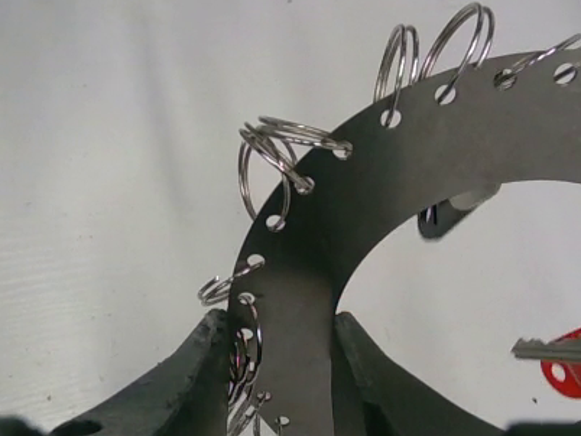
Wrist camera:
The camera's distance to the spot at (549, 136) comes out to 11.3 centimetres.
From the look of it, the spot at (568, 28) is 68.1 centimetres from the camera.
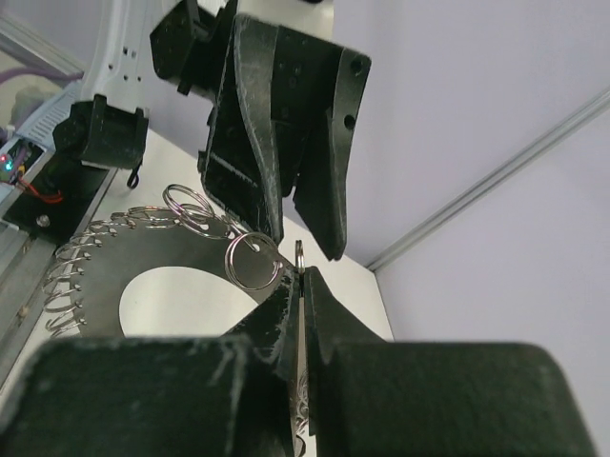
The camera's distance to the spot at (476, 130) comes out to 84.4 centimetres.
From the look of it, the spot at (140, 183) is 60.2 centimetres from the camera.
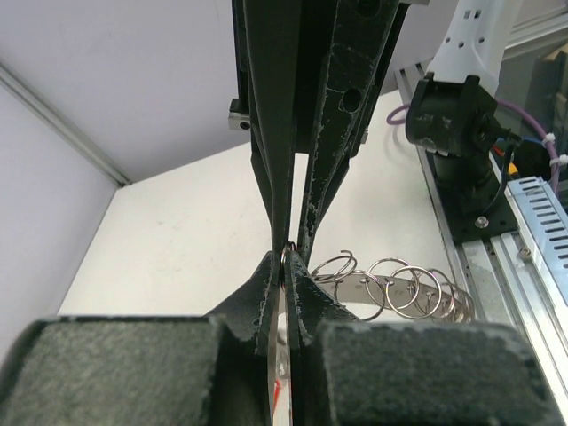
The camera's distance to the spot at (256, 293) comes out to 9.7 centimetres.
From the look of it, the spot at (493, 89) is 35.7 centimetres from the camera.
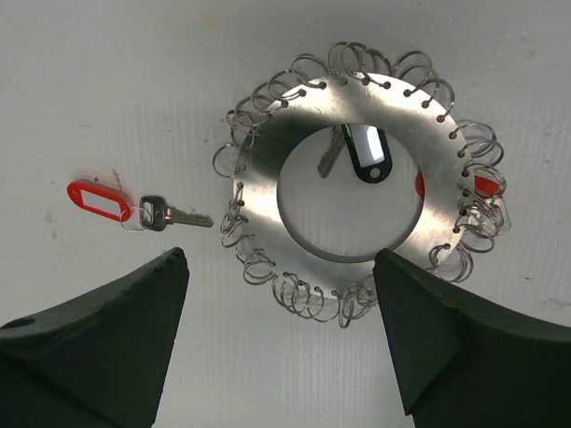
The camera's distance to the spot at (110, 214) comes out to 25.5 centimetres.
From the look of it, the spot at (192, 52) is 21.7 centimetres from the camera.
